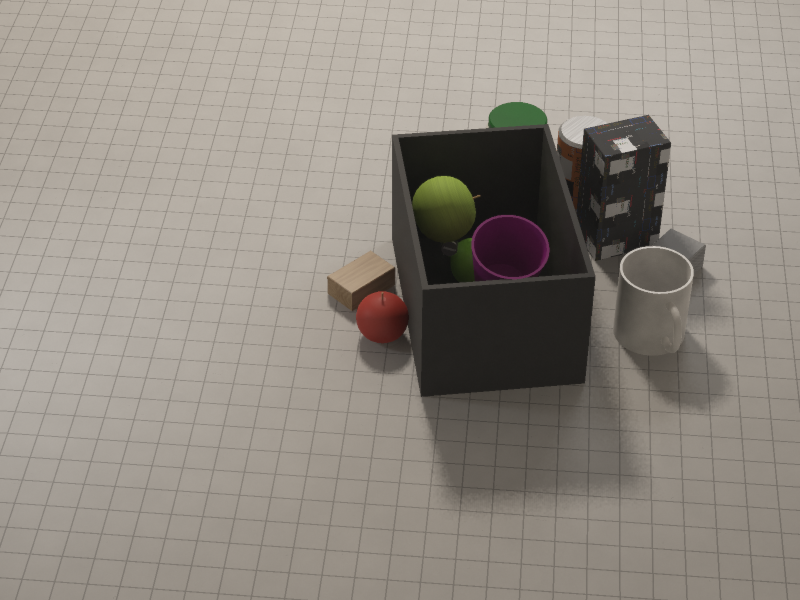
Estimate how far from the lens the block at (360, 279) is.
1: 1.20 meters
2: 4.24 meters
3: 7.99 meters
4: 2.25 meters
4
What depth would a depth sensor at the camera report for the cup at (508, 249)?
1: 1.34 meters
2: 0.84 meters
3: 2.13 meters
3
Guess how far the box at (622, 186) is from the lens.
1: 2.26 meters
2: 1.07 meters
1
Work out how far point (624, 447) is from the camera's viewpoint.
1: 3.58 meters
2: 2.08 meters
2
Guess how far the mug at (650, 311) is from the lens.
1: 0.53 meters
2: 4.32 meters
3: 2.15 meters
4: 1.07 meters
3
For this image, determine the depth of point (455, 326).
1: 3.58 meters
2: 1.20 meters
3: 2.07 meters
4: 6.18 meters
3
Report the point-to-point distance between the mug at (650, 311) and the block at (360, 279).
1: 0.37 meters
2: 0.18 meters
1
